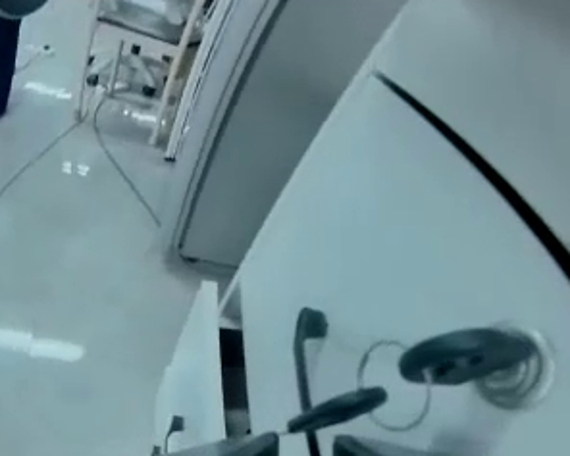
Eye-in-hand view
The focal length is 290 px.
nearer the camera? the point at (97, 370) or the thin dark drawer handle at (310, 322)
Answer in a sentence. Between the point at (97, 370) and the thin dark drawer handle at (310, 322), the one more in the foreground is the thin dark drawer handle at (310, 322).
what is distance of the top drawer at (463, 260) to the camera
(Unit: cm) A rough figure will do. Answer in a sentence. Relative to the camera, the top drawer at (463, 260) sits at a depth of 7 centimeters.
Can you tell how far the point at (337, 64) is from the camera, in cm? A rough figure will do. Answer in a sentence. The camera sees the point at (337, 64) at a depth of 53 centimeters.
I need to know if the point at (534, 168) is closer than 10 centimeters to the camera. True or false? True.
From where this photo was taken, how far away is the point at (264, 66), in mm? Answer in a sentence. Relative to the camera, the point at (264, 66) sits at a depth of 515 millimeters.
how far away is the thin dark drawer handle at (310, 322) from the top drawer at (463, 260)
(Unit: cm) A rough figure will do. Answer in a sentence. From the top drawer at (463, 260) to the thin dark drawer handle at (310, 322) it is 8 centimeters.
